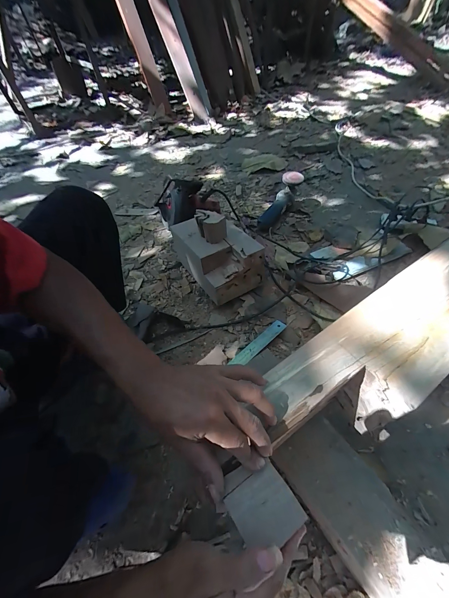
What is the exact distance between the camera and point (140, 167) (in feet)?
4.616

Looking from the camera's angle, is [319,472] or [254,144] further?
[254,144]

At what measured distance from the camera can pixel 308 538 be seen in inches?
16.97

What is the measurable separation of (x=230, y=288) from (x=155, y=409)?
506 mm

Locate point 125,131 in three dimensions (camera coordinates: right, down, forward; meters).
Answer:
(-0.628, -1.061, 1.638)

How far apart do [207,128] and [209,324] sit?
1473mm

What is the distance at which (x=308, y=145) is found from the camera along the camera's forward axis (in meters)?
1.371

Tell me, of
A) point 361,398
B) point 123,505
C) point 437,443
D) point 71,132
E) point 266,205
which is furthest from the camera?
point 71,132

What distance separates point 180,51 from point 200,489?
7.303ft

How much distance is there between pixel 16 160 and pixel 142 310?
1427 mm

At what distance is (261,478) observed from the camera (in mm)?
255

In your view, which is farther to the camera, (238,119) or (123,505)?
(238,119)

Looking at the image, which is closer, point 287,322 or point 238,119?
point 287,322

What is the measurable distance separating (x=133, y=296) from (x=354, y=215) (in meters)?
0.897

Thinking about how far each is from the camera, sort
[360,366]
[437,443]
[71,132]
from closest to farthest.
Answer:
[360,366]
[437,443]
[71,132]

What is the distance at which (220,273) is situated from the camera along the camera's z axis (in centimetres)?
71.0

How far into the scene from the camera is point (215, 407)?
23.3cm

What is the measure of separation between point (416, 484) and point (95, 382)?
76.4 cm

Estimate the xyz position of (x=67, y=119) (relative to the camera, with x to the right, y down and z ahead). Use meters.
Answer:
(-1.095, -1.246, 1.807)

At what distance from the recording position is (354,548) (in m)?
0.340

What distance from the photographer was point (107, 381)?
2.189 ft

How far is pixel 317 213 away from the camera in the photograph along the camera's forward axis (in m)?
1.042

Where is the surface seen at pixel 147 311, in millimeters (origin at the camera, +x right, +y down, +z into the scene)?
(-230, 38, 756)
